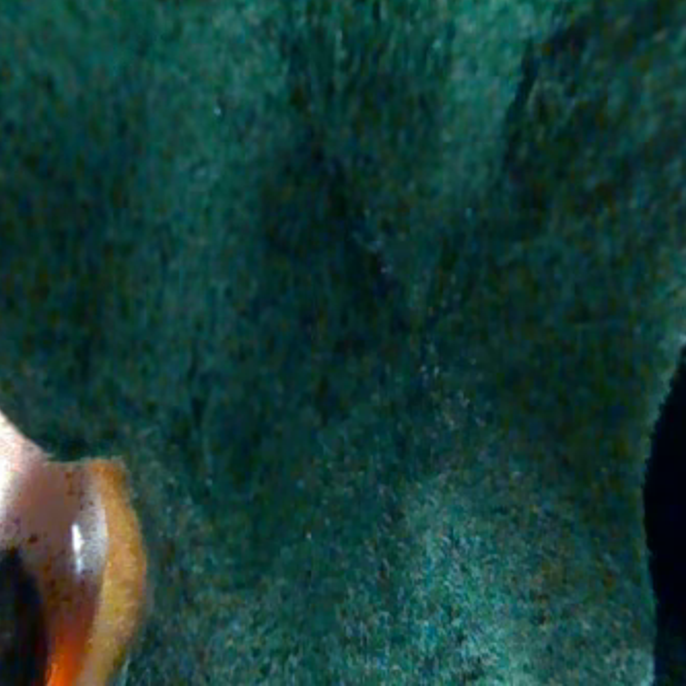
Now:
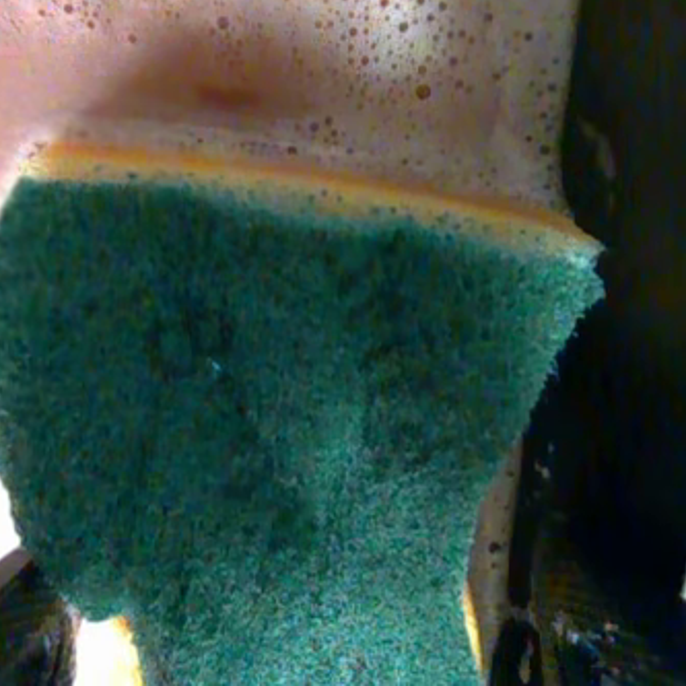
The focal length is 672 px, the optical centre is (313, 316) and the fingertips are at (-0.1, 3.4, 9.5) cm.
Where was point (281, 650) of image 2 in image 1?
[348, 516]
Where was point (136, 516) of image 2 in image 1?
[113, 262]
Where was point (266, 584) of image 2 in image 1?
[331, 410]
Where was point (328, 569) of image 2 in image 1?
[420, 399]
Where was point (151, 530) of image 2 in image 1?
[140, 293]
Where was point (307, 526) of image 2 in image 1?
[395, 323]
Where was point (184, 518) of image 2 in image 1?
[198, 277]
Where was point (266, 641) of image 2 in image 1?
[327, 502]
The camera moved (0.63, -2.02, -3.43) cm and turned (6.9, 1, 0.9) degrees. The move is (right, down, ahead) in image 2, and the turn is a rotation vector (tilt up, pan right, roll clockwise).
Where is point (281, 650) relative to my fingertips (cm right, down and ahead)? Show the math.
Same point in image 1: (348, 516)
Lens distortion: small
With the camera's turn undone = (348, 516) rotated by (-6.9, -1, -0.9) degrees = (341, 607)
Disparity in x = 341 − 281 = 60 px
Pixels from centre = 341 − 313 = 28 px
Depth = (focal length × move right − pixels from centre × move ahead) ÷ disparity = (672 × 0.63 − 28 × (-3.43)) ÷ 60 = (423.36 − (-96.04)) ÷ 60 = 519.4 ÷ 60 = 8.7 cm
Right of the camera = (x − centre x) × depth ÷ focal length = (281 − 313) × 8.7 ÷ 672 = -0.4 cm
Down from the camera = (y − centre y) × depth ÷ focal length = (650 − 316) × 8.7 ÷ 672 = 4.3 cm
From the fingertips = (right, down, depth) − fingertips = (-0.4, 4.3, 8.7) − (-0.1, 3.4, 9.5) = (-0.3, 0.9, -0.8) cm
Between the fingers? yes
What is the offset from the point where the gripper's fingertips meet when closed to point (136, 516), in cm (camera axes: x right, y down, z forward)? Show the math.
Same point in image 1: (113, 262)
Lens distortion: small
With the camera's turn undone = (113, 262) rotated by (-6.9, -1, -0.9) degrees = (100, 346)
Disparity in y = 346 − 516 = -170 px
Pixels from centre = 346 − 316 = 30 px
Depth = (focal length × move down − pixels from centre × move ahead) ÷ disparity = (672 × (-2.02) − 30 × (-3.43)) ÷ (-170) = (-1357.44 − (-102.9)) ÷ (-170) = -1254.54 ÷ (-170) = 7.4 cm
Right of the camera = (x − centre x) × depth ÷ focal length = (136 − 313) × 7.4 ÷ 672 = -1.9 cm
Down from the camera = (y − centre y) × depth ÷ focal length = (516 − 316) × 7.4 ÷ 672 = 2.2 cm
From the fingertips = (right, down, depth) − fingertips = (-1.9, 2.2, 7.4) − (-0.1, 3.4, 9.5) = (-1.8, -1.2, -2.1) cm
Between the fingers? no
